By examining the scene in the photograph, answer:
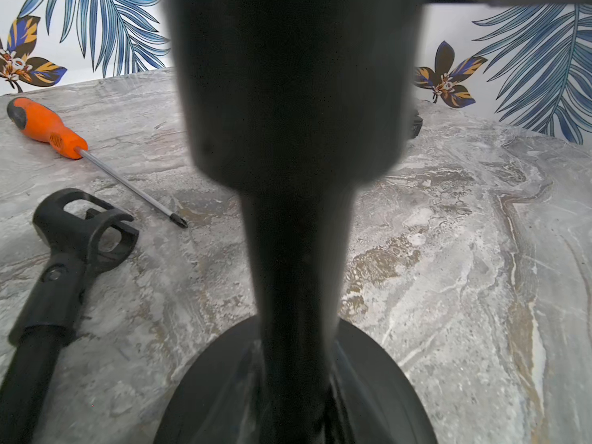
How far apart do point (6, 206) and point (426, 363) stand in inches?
12.23

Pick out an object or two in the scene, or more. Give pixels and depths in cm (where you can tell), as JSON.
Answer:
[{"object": "orange screwdriver", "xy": [48, 128], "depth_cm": 24.9}, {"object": "stand pole", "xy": [27, 363], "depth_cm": 11.7}, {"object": "microphone clip", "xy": [85, 227], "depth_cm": 15.2}, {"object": "dark shaft", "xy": [297, 267]}]

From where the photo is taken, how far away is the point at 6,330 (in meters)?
0.144

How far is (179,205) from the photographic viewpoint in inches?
8.77

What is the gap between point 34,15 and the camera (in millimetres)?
344

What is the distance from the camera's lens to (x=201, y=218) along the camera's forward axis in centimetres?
21.5

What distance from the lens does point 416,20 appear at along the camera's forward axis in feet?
0.109

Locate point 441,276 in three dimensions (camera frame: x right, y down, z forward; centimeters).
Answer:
(10.6, 3.7, 20.0)

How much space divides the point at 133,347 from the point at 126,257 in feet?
0.200

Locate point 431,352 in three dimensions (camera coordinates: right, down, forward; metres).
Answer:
(0.078, 0.069, 0.160)

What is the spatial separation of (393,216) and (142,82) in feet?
1.420

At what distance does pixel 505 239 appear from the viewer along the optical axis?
0.236 metres

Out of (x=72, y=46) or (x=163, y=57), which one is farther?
(x=163, y=57)

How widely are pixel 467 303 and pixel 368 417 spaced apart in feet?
0.512

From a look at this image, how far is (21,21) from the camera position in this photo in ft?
1.106

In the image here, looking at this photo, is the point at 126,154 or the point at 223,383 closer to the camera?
the point at 223,383

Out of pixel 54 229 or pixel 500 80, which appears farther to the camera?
pixel 500 80

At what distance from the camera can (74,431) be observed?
0.390 ft
